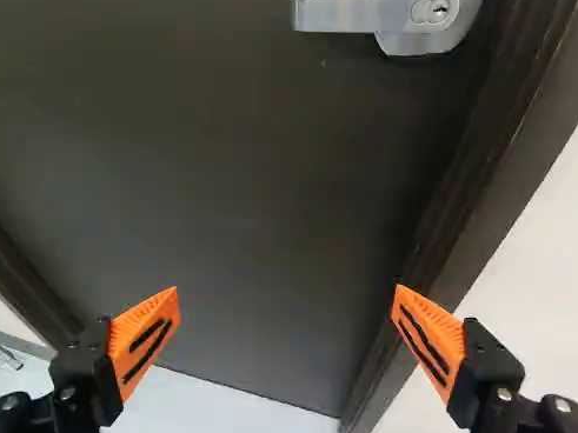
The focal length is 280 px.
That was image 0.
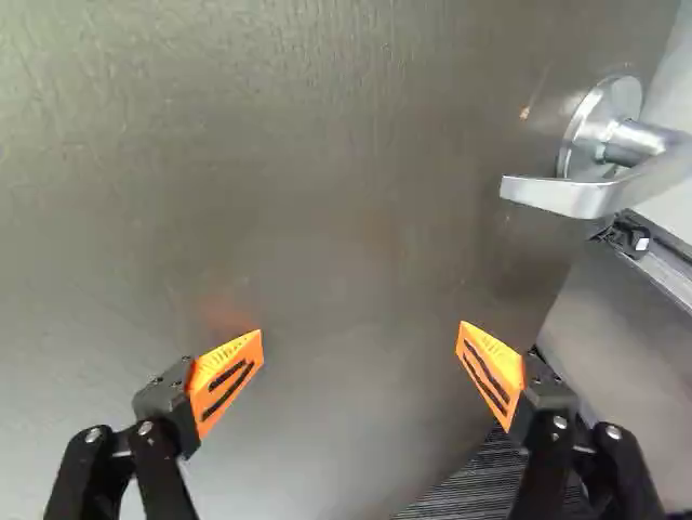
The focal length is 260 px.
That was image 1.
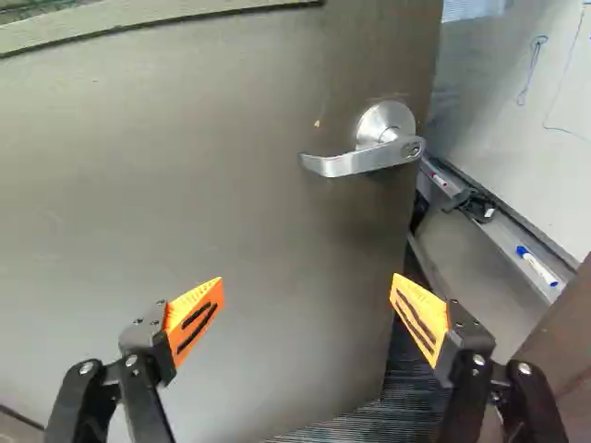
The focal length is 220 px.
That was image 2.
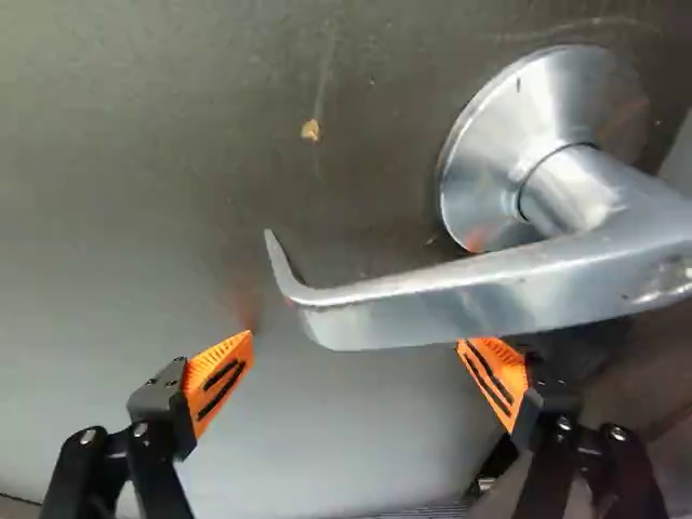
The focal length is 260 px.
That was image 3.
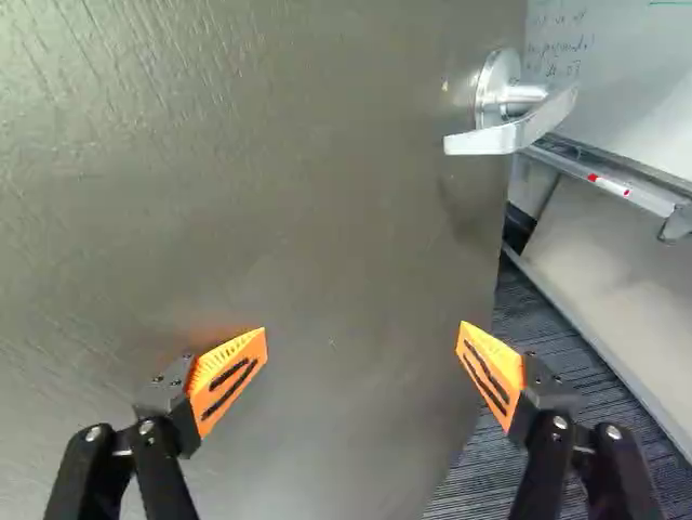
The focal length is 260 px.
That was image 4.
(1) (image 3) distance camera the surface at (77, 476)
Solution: 0.083 m from the camera.
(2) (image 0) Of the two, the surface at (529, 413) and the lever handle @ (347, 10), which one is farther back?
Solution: The lever handle @ (347, 10), it's more distant.
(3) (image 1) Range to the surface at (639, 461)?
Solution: Close to 0.087 m.
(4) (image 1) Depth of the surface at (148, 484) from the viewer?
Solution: I'd estimate 0.085 m.
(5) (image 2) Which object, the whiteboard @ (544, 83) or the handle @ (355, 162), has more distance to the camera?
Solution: That's the whiteboard.
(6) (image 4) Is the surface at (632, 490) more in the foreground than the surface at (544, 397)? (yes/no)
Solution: Yes.
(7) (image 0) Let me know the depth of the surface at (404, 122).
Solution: Estimated at 0.320 m.
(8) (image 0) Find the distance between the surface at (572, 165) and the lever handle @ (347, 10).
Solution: It comes to 0.248 m.
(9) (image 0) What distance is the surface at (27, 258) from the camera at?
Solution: Roughly 0.706 m from the viewpoint.
